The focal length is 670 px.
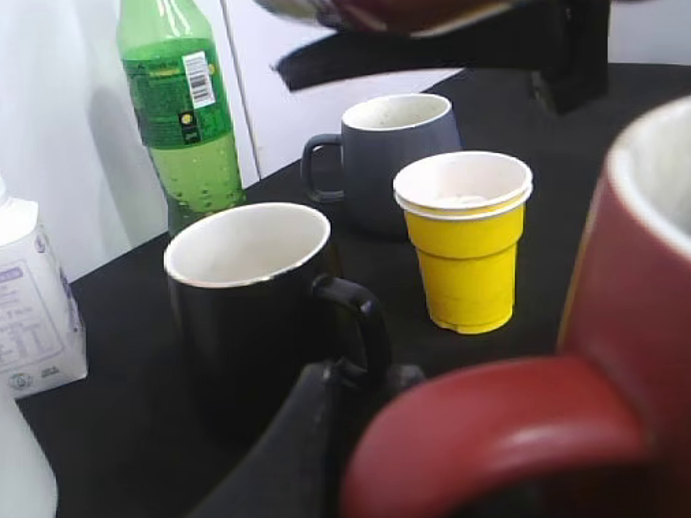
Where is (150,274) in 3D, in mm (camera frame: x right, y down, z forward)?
(-139, 11, 483)

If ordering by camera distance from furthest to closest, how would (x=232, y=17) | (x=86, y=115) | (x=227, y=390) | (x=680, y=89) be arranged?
(x=680, y=89) → (x=232, y=17) → (x=86, y=115) → (x=227, y=390)

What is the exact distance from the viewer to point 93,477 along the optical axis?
1.036 ft

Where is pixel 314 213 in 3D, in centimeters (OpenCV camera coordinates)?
(-1.6, -2.3, 33.9)

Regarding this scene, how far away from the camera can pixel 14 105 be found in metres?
0.438

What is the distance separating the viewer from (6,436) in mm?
270

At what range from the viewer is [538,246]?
44.3 centimetres

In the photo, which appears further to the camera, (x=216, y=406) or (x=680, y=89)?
(x=680, y=89)

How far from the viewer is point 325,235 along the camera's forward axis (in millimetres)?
319

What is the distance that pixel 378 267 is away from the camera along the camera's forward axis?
448mm

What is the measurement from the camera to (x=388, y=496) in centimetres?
7.3

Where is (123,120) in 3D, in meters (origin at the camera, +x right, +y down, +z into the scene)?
(-0.165, -0.103, 0.498)

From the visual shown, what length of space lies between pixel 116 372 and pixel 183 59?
192 millimetres

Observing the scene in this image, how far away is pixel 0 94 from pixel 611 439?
453mm

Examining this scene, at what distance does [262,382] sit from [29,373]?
0.484ft

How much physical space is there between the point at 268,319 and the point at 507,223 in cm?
13.1

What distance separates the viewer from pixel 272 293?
29.5cm

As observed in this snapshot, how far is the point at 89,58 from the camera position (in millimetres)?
469

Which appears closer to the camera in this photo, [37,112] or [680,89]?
[37,112]

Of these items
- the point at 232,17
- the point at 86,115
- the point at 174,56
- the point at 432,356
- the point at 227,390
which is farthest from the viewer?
the point at 232,17

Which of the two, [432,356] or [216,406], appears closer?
[216,406]

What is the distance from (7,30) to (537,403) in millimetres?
452

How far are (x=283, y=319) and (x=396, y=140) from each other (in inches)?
7.47
